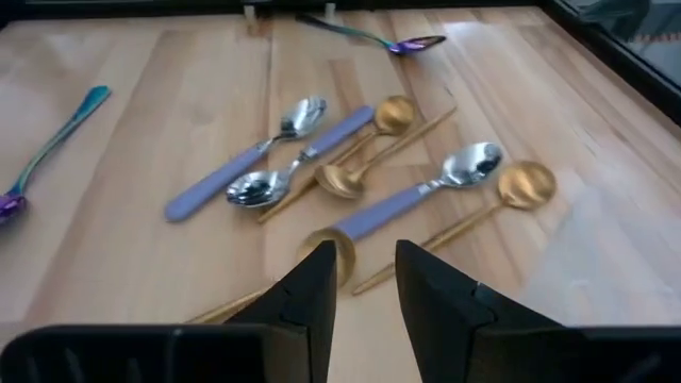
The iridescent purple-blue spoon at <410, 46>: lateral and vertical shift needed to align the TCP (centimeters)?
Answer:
right by 7.0cm and up by 7.5cm
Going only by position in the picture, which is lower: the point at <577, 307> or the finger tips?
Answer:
the point at <577, 307>
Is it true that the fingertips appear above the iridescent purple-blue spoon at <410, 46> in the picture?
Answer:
no
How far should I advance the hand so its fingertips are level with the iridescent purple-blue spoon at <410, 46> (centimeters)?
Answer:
32.8cm
